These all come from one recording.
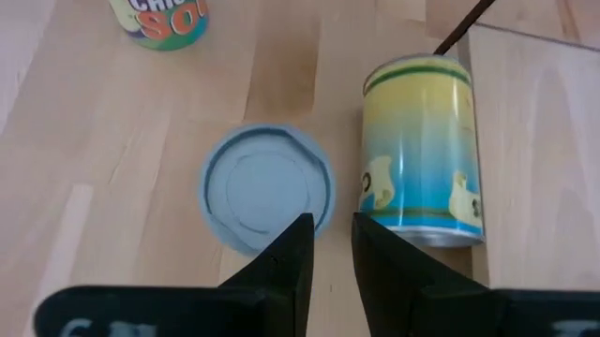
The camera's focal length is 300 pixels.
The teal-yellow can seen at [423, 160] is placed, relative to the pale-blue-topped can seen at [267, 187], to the right in this shot.
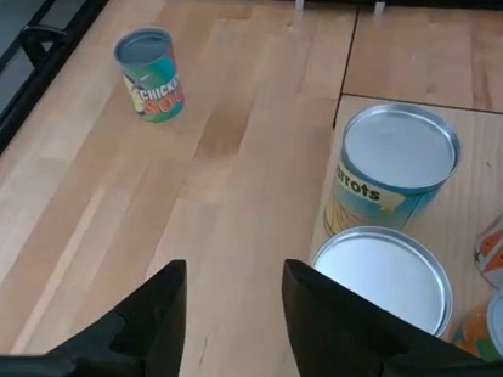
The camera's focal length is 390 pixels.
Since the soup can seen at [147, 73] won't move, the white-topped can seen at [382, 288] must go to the left in the image to meet it.
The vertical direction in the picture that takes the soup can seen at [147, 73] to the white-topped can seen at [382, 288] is down.
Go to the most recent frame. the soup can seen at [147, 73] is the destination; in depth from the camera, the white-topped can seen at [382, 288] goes farther
